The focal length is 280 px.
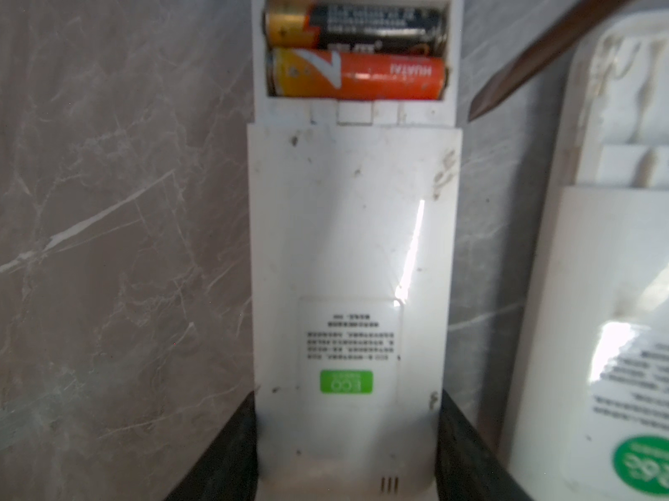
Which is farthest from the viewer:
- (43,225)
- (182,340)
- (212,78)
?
(43,225)

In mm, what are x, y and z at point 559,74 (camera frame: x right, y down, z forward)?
(58, -42, 68)

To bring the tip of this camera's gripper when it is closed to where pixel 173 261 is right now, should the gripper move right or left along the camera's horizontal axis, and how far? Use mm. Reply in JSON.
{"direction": "left", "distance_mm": 83}

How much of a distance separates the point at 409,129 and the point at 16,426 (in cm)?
40.3

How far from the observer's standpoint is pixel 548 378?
0.068 metres

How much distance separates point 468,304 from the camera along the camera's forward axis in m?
0.088

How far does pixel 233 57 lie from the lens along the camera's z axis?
10.8cm

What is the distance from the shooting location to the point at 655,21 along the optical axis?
0.056m

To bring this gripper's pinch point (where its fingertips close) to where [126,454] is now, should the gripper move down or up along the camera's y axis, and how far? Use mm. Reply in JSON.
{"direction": "down", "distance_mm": 77}

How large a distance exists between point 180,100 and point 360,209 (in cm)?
10.1

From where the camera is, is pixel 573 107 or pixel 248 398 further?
pixel 248 398

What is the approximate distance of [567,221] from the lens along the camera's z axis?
6.1 centimetres

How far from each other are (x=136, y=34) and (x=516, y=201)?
0.165 meters

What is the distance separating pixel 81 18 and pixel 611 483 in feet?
0.837

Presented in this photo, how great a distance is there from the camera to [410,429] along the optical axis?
8.1 centimetres

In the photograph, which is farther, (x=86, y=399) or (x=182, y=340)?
(x=86, y=399)

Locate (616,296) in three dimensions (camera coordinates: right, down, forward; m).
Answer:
(0.061, 0.009, 0.058)

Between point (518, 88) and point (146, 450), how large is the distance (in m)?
0.255

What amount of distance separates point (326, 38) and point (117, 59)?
122 mm

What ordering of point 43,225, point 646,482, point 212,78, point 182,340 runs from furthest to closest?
point 43,225 → point 182,340 → point 212,78 → point 646,482

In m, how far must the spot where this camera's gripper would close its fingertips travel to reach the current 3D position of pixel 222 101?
0.117

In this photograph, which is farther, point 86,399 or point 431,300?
point 86,399

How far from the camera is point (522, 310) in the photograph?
0.268 ft

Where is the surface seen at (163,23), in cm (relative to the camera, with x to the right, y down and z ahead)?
(-7.1, -8.9, 11.9)

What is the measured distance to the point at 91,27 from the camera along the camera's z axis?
13.7 centimetres

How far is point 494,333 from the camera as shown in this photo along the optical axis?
86mm

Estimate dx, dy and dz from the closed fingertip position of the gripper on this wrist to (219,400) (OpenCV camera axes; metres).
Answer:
(-0.062, 0.022, 0.052)
